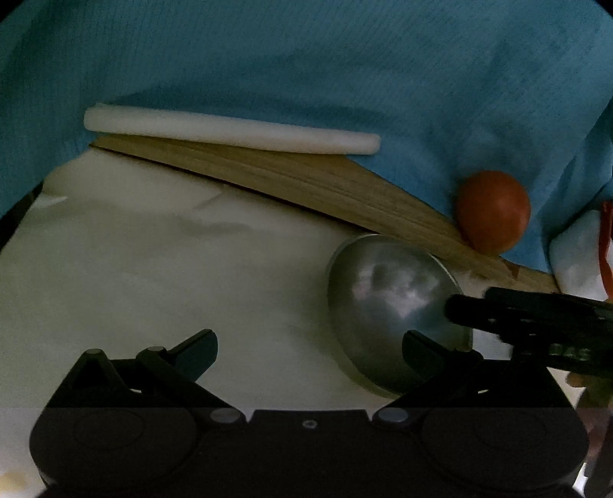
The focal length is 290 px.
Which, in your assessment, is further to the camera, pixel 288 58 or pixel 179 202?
pixel 179 202

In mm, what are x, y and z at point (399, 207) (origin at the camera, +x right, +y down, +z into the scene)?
(71, -44, 215)

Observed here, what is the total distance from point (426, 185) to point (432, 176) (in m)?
0.012

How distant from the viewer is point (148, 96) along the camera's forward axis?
15.7 cm

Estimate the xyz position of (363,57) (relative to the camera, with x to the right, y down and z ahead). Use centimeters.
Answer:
(4.0, -15.2, 17.1)

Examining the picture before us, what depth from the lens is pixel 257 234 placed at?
22.6cm

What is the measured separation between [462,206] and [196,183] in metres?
0.219

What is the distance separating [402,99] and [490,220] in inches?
4.76

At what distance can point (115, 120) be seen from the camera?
0.481 ft

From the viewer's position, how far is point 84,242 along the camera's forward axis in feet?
0.541

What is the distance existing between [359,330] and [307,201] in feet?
0.308

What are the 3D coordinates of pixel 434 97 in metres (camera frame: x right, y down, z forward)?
(0.104, -0.136, 0.193)

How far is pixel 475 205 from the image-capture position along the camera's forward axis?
20.0 centimetres

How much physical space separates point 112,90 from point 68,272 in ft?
0.432

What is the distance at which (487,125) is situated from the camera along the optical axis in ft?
0.607

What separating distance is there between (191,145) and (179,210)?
0.187ft

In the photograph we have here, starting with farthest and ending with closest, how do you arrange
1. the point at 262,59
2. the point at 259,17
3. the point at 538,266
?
1. the point at 538,266
2. the point at 262,59
3. the point at 259,17

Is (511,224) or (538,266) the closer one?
(511,224)

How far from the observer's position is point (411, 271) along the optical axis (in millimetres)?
203

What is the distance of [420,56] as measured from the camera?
0.543 feet

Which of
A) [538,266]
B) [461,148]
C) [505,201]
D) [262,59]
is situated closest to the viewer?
[262,59]

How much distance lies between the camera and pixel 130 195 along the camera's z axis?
19.1 centimetres

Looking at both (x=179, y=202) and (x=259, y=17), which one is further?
(x=179, y=202)
